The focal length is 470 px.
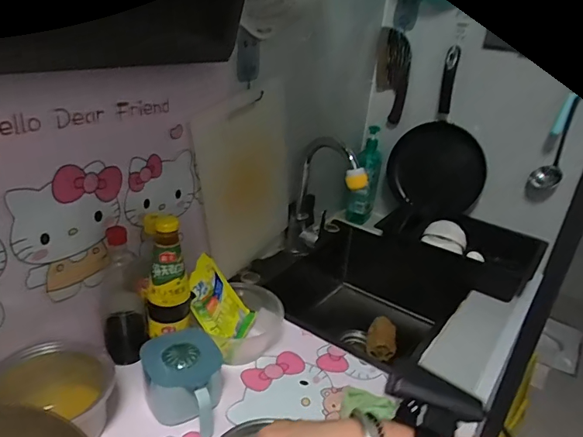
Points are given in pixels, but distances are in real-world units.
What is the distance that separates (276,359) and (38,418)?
417 mm

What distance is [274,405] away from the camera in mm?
745

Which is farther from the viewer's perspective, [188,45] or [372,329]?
[372,329]

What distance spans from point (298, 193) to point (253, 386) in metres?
0.47

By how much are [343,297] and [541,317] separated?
0.49 m

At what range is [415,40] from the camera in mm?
1143

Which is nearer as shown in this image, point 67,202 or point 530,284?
point 67,202

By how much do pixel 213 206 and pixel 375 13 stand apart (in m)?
0.67

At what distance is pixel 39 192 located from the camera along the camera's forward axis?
0.63 meters

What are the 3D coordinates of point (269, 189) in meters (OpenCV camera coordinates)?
(-0.050, -0.065, 1.048)

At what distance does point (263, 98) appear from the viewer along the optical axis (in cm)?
92.7

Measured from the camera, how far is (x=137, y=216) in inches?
30.45

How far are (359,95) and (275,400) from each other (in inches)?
33.76

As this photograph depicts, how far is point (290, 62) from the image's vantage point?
1293 mm

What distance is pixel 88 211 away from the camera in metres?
0.70

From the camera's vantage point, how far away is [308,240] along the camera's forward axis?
112.3cm

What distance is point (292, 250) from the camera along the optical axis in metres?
1.15

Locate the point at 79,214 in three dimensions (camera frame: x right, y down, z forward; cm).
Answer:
(-31.2, -0.6, 68.6)

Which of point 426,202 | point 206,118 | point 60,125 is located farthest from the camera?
point 426,202

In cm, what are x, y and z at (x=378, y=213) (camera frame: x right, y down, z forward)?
(24.7, -1.4, 132.3)

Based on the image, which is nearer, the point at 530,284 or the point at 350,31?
the point at 530,284

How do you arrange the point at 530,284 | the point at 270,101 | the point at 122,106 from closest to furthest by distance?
the point at 122,106 < the point at 270,101 < the point at 530,284

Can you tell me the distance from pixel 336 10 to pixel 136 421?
1.06 m
